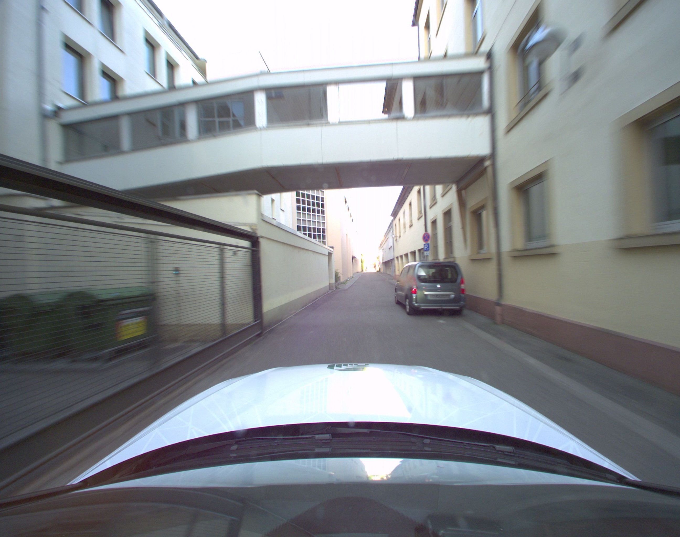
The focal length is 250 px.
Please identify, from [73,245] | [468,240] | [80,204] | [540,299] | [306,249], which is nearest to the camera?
[80,204]

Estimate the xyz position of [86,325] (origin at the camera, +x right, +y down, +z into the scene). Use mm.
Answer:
(-5045, 1132, 4963)

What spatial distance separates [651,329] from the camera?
10.4ft

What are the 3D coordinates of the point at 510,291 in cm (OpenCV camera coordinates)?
(412, 59, 634)

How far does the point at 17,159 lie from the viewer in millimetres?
1904

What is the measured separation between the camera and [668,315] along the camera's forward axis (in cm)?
299

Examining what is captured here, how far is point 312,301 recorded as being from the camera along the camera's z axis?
460 inches

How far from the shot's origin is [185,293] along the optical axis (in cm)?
638

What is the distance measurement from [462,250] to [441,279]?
221 cm

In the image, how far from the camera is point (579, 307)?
13.9 feet

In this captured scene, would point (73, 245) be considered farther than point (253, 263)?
Yes

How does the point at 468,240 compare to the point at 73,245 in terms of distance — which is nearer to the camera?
the point at 73,245

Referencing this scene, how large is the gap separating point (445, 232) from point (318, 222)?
14910 mm

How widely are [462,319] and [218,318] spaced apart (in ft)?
21.9

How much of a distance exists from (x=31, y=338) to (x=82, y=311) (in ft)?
4.56

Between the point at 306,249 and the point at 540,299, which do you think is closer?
the point at 540,299

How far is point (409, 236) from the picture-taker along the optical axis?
70.3 ft

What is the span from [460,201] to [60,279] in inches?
480

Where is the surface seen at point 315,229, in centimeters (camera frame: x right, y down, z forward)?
(-297, -380, 2594)

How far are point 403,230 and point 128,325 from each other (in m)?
22.3

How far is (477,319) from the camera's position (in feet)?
23.8

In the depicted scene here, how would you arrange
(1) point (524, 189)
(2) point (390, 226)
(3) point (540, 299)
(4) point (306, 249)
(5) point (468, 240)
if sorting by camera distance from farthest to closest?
(2) point (390, 226)
(4) point (306, 249)
(5) point (468, 240)
(1) point (524, 189)
(3) point (540, 299)

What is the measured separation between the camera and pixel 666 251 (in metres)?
2.97
